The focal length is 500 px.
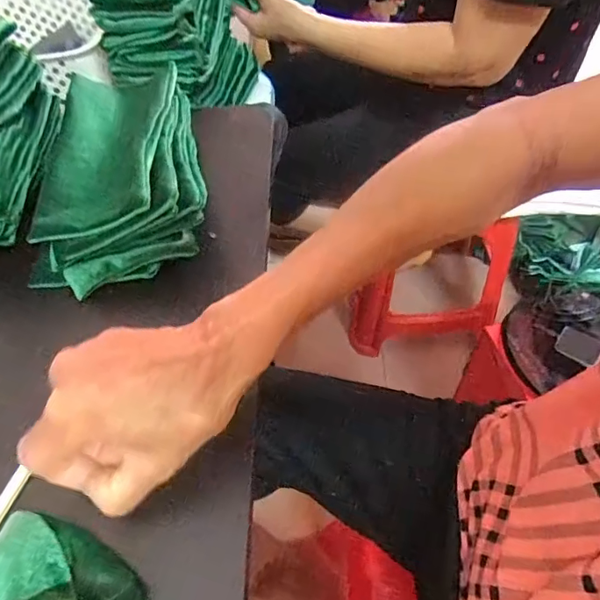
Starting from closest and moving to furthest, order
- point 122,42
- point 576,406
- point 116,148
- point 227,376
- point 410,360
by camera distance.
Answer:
point 227,376 → point 576,406 → point 116,148 → point 122,42 → point 410,360

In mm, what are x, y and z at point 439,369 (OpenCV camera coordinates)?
(344, 173, 1230)

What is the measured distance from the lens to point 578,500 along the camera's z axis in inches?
11.63

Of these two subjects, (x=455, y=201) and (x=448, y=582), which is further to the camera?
(x=448, y=582)

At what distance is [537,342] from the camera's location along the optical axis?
0.780m

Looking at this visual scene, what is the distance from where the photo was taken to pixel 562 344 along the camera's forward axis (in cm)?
74.3

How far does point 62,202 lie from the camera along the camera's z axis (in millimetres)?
364

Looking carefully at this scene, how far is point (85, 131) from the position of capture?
404mm

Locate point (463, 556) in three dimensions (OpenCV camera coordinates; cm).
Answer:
(12.2, 19.2, 37.2)

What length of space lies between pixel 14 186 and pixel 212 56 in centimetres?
35.0

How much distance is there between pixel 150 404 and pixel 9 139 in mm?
300

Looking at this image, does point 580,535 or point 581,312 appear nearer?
point 580,535

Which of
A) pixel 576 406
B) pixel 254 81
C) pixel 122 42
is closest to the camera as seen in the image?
pixel 576 406

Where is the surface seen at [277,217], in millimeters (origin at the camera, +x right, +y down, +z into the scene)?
(-42, -154, 923)

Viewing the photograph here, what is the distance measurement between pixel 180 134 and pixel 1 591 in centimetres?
31.8

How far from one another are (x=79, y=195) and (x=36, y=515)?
0.222 m

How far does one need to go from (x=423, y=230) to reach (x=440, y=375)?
1016 mm

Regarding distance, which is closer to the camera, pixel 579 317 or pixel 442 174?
pixel 442 174

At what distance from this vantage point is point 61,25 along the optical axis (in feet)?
2.341

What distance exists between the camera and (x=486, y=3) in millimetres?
558

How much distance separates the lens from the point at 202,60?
580 mm

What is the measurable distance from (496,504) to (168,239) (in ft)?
1.039

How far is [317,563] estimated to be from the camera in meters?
0.697
